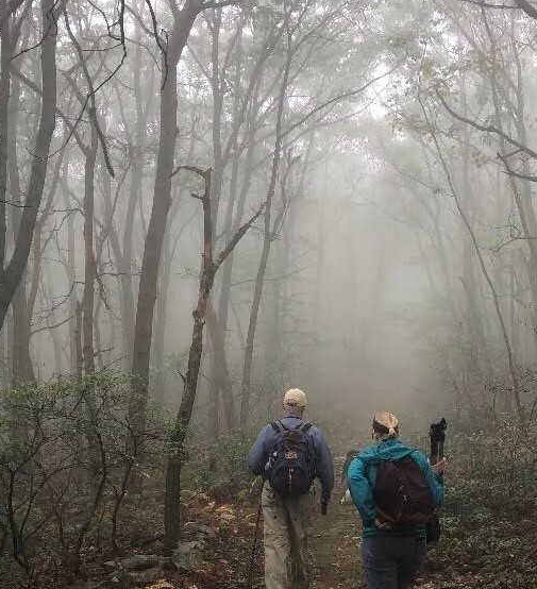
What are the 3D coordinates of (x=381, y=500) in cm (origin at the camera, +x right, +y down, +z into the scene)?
(85, 156, 454)

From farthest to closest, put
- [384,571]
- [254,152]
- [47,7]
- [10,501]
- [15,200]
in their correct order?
[254,152]
[15,200]
[47,7]
[10,501]
[384,571]

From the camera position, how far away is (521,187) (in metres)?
19.9

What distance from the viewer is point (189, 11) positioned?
452 inches

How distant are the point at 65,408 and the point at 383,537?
4109 millimetres

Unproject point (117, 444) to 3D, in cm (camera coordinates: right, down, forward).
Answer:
(-191, 192, 793)

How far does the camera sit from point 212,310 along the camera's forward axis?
16721 mm

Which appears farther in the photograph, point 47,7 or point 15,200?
point 15,200

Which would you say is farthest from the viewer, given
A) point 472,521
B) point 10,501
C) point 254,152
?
point 254,152

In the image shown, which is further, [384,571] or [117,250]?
[117,250]

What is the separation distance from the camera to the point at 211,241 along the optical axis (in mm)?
7712

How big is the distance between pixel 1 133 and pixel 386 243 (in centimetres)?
3175

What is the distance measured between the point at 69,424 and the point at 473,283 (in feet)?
67.7

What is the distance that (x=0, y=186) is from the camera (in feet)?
32.1

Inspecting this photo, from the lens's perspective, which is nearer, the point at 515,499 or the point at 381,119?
the point at 515,499

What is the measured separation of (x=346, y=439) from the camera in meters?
19.3

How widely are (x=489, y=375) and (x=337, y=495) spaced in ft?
25.6

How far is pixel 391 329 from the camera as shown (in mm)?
43395

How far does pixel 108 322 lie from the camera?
35.2 metres

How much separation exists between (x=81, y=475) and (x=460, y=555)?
6.33m

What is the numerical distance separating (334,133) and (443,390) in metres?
15.3

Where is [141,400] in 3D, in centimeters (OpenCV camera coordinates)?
(-163, 138, 809)

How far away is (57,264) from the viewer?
161 ft
